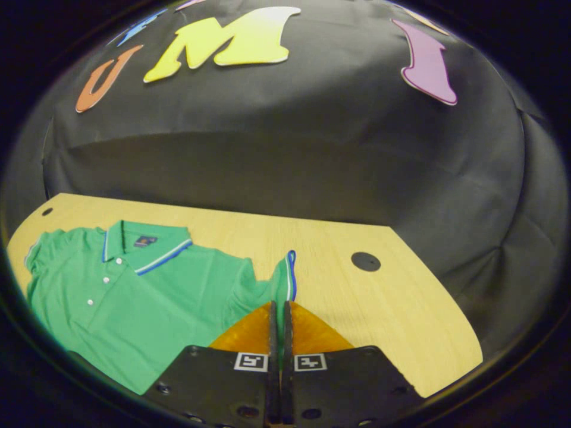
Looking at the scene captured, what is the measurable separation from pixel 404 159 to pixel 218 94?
0.392 metres

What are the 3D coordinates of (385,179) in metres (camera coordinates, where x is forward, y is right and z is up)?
(0.356, 0.211, 0.083)

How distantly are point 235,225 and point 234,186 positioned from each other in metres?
0.092

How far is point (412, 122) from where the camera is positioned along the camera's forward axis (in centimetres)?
27.1

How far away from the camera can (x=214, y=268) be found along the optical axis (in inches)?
9.17

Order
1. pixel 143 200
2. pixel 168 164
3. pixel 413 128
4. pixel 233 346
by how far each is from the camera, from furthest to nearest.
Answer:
pixel 143 200 → pixel 168 164 → pixel 413 128 → pixel 233 346

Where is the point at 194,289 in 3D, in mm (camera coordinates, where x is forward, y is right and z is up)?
(192, -109, -102)

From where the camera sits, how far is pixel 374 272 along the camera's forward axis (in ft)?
0.908

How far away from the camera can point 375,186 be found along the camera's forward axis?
36.8 cm

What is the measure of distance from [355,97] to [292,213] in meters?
0.303

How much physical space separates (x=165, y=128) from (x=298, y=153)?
0.935ft

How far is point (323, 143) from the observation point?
0.320 meters

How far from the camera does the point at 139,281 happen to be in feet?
0.595

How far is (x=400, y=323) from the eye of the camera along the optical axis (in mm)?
179

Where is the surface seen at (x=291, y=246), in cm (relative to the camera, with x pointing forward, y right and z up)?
(32.4, 1.1, -6.4)

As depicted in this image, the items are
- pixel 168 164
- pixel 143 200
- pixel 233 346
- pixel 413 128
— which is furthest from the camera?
pixel 143 200

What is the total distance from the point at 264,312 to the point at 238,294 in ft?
0.318

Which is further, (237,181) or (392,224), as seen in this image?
(392,224)

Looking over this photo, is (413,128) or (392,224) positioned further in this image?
(392,224)

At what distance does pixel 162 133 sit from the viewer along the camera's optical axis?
30.1cm

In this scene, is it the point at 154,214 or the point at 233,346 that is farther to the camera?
the point at 154,214

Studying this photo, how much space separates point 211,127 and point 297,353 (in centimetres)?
38.0

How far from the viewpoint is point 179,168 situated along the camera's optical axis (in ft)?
1.151
